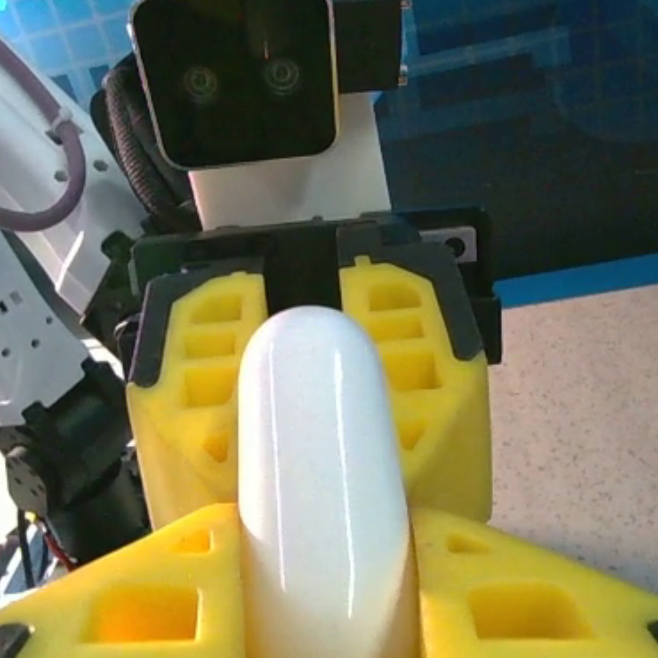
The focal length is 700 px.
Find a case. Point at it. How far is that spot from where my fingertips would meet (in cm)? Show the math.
Where the fingertips would meet: at (334, 548), depth ≈ 9.3 cm
Case: at (324, 479), depth ≈ 8.2 cm
Forward = object depth − fingertip depth = 8.2 − 9.3 = -1.1 cm
Right of the fingertips ≈ -0.1 cm
Down from the fingertips ≈ -1.2 cm
Straight-line distance = √(forward² + right² + down²) = √((-1.1)² + (-0.1)² + (-1.2)²) = 1.6 cm
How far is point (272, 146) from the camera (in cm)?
16.0
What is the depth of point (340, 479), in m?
0.082
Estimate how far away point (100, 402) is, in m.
0.450
